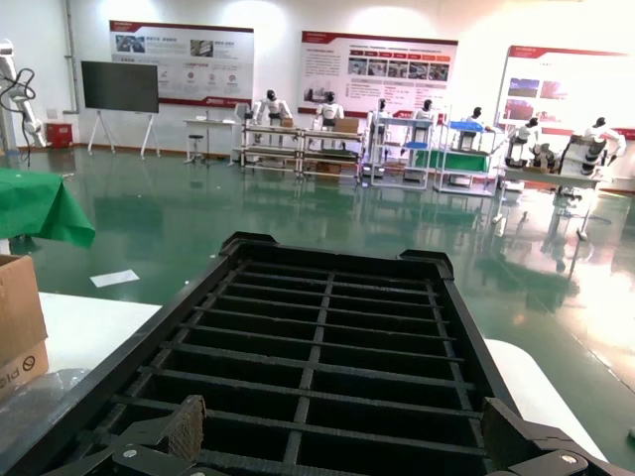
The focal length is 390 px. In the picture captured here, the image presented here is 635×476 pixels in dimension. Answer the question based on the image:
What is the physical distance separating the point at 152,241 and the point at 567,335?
9.811 ft

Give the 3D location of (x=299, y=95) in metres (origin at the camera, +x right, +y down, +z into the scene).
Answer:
(-0.325, -2.307, 6.174)

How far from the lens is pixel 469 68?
572.8 centimetres

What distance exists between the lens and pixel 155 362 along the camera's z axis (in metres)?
0.356

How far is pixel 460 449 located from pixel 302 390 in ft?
0.428

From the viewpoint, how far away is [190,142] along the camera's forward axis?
21.343ft

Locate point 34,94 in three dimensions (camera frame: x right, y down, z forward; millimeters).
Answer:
(-2017, -1032, 2716)

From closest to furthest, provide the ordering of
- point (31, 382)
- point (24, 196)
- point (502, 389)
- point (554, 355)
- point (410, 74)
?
1. point (502, 389)
2. point (31, 382)
3. point (24, 196)
4. point (554, 355)
5. point (410, 74)

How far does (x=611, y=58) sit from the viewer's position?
5.390m

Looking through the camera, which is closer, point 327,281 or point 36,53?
point 327,281

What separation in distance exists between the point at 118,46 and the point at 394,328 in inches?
292.93

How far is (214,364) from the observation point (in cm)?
37.3

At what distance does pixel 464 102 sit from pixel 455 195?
1483mm

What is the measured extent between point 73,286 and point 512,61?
6.075m

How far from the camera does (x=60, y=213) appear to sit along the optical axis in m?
1.837

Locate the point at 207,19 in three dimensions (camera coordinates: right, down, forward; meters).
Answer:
(-1.754, -3.478, 6.049)

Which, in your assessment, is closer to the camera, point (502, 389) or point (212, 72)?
point (502, 389)

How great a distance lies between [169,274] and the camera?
257.1 centimetres

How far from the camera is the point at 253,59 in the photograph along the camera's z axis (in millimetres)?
6089

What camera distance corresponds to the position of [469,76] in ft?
18.865

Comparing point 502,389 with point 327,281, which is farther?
point 327,281

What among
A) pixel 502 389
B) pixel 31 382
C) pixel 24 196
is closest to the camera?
pixel 502 389

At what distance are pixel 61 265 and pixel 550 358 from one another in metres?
3.023
